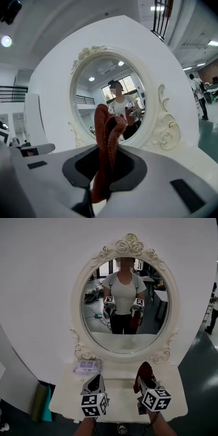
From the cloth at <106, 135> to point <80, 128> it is 37 cm.
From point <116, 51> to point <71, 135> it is 62 cm.
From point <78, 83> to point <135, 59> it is 40 cm.
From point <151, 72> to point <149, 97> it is 12 cm.
